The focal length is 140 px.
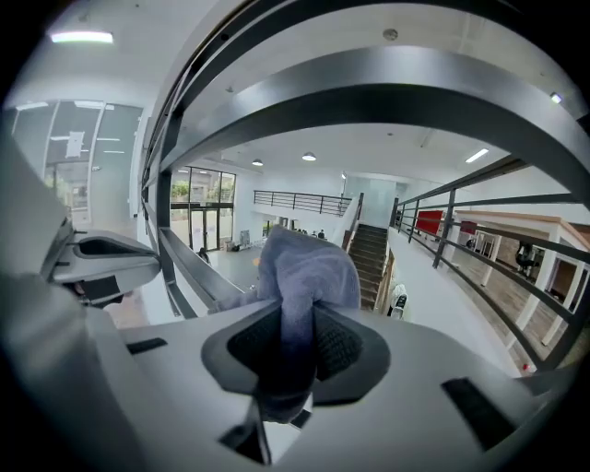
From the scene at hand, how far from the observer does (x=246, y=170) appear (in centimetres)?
735.8

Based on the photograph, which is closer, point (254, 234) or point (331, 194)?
point (331, 194)

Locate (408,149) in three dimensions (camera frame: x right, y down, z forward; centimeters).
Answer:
(434.0, -319.8, 401.4)

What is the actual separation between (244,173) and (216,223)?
11.084 feet

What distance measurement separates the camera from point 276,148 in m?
6.376

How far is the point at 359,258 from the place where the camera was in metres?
4.315

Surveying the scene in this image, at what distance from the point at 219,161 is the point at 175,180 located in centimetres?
224.2

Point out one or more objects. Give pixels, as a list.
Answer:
- blue-grey fabric cloth (306, 266)

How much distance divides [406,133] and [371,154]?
1.567m

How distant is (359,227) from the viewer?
535.3cm

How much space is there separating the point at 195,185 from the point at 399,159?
911.1 cm

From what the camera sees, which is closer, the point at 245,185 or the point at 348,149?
the point at 348,149

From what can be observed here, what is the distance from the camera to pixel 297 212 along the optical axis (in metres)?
7.138

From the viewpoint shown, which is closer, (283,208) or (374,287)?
(374,287)

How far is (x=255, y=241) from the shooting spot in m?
9.621

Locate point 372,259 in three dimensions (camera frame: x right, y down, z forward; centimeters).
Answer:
(249.8, 87.7, 416.0)

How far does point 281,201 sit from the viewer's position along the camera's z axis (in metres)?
7.632

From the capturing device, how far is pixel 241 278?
17.873 ft
